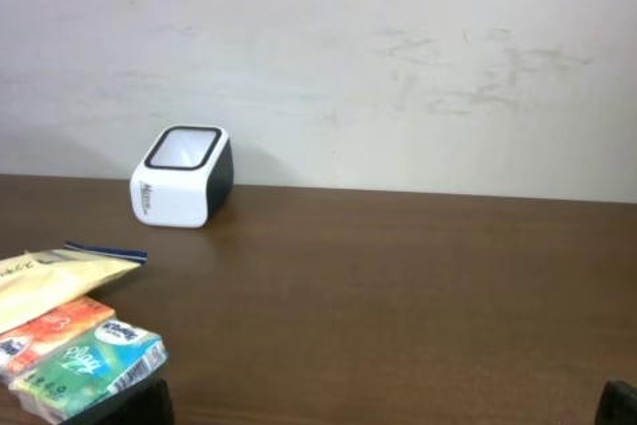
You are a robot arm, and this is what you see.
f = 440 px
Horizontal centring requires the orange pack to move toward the right.
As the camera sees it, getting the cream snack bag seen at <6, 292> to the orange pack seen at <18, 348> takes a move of 36 millimetres to the right, 35 millimetres down and 32 millimetres back.
